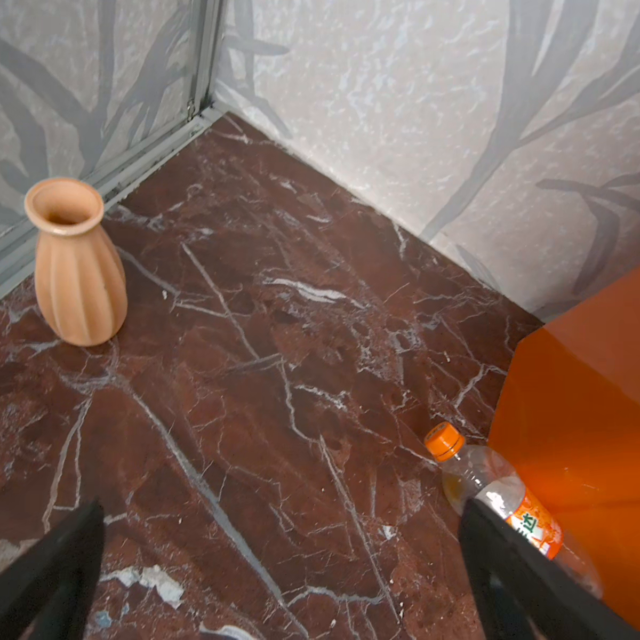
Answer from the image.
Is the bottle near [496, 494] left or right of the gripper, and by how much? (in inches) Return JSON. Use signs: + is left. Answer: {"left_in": -7.1}
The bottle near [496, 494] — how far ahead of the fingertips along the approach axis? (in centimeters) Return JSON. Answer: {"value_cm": 14.0}
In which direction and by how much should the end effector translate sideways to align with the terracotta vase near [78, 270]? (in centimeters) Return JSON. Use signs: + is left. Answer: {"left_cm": 12.2}
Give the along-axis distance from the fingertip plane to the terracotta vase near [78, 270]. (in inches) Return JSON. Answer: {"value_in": 5.9}
